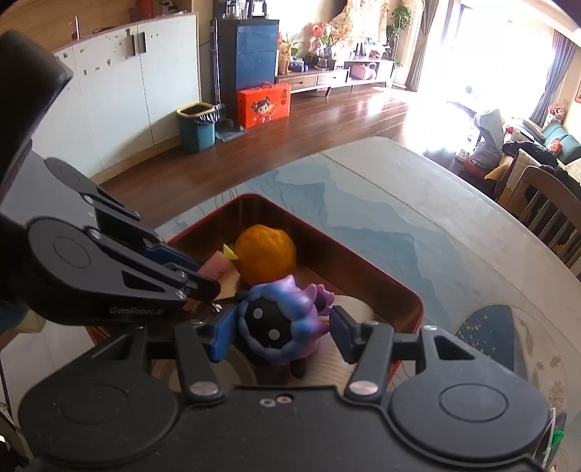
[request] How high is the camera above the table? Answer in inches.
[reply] 8.5 inches
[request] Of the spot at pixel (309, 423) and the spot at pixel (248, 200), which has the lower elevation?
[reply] The spot at pixel (248, 200)
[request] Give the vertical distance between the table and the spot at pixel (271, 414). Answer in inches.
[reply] 6.1 inches
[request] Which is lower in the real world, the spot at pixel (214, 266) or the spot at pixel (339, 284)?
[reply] The spot at pixel (339, 284)
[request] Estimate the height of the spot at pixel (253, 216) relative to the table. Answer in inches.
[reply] 1.6 inches
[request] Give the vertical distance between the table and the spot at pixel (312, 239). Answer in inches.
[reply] 2.0 inches
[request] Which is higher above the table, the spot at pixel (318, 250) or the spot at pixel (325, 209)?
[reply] The spot at pixel (318, 250)
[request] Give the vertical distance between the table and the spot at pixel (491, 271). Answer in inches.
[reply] 0.0 inches
